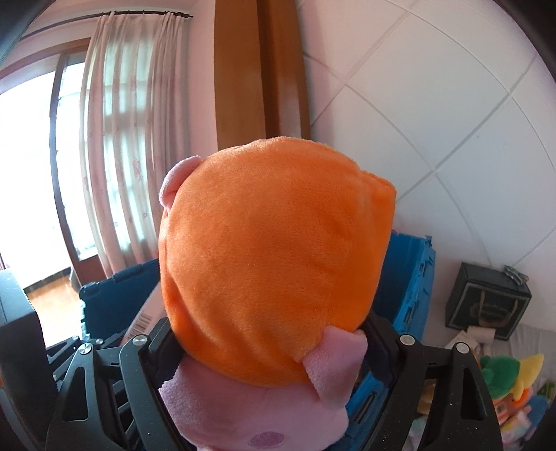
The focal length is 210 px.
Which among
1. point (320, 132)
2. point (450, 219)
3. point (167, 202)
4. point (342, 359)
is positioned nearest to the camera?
point (342, 359)

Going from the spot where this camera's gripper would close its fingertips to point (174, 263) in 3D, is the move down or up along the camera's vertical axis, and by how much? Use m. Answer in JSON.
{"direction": "up", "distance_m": 0.026}

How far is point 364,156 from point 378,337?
2.361ft

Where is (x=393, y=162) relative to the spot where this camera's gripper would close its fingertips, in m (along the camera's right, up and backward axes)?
(0.391, 0.284, -0.476)

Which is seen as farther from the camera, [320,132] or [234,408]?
[320,132]

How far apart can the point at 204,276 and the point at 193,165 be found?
5.5cm

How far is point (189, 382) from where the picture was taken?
0.249ft

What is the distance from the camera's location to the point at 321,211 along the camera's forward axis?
0.073m

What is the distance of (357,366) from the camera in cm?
7.1

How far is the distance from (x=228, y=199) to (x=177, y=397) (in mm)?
94

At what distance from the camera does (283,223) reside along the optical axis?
0.072 m

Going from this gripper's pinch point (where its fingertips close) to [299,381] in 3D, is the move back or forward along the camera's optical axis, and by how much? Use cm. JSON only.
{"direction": "back", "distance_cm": 5.4}

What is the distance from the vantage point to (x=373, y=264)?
3.10 inches

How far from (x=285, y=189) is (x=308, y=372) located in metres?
0.069

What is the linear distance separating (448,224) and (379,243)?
0.705 m

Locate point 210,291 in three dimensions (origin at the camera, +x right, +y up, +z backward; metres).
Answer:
(-0.023, -0.020, -0.074)

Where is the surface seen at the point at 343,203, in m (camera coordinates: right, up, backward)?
(0.024, 0.012, -0.073)

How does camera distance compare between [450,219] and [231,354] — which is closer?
[231,354]

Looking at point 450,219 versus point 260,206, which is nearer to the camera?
point 260,206

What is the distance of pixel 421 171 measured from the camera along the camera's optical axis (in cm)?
55.2

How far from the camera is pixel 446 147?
46.3 centimetres

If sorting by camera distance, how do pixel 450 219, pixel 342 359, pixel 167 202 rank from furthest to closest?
pixel 450 219 > pixel 167 202 > pixel 342 359

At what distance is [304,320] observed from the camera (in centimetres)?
7.0

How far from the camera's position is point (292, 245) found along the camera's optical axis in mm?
72

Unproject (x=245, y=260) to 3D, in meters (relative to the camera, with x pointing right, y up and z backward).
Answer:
(-0.010, -0.008, -0.072)

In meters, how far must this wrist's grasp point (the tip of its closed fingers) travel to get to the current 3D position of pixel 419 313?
0.193
